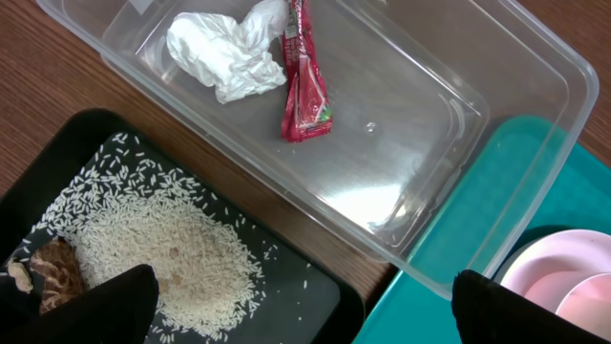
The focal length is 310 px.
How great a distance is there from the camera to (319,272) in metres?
0.279

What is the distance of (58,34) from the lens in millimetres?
263

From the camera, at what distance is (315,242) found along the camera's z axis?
0.281 metres

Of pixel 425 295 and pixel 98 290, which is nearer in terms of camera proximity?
pixel 98 290

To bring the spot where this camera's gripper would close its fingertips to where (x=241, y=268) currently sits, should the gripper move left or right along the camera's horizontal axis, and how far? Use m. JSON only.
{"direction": "left", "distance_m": 0.056}

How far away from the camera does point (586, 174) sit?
314 mm

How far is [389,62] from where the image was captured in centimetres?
29.5

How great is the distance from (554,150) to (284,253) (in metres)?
0.214

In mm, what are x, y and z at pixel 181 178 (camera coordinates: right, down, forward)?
(-107, 4, 267)

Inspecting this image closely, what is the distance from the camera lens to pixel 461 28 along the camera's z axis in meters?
0.237

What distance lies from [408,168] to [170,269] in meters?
0.230

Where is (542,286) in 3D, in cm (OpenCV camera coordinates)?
(21.9, 10.5, 28.5)

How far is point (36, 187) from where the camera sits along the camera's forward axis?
0.231 metres

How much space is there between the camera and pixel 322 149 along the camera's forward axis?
0.931 ft

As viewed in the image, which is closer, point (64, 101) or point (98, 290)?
point (98, 290)

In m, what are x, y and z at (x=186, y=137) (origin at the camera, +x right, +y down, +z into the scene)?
(-0.105, -0.032, 0.271)

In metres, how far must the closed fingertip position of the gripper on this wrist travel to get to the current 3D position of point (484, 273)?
0.146

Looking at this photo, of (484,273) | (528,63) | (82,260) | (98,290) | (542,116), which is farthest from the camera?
(542,116)

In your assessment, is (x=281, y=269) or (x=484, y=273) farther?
(x=281, y=269)

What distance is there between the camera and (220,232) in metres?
0.268

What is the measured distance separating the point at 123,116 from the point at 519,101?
0.341 m

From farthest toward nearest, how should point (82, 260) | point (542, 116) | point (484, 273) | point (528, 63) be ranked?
point (542, 116) → point (82, 260) → point (528, 63) → point (484, 273)

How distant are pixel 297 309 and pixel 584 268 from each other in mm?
283

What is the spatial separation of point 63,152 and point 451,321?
1.184ft

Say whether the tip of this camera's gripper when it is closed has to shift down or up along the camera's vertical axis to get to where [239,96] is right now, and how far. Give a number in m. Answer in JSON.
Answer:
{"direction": "up", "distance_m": 0.090}

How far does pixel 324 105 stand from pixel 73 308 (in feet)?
0.720

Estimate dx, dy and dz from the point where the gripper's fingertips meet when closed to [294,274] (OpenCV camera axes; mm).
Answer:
(-10, 56, 180)
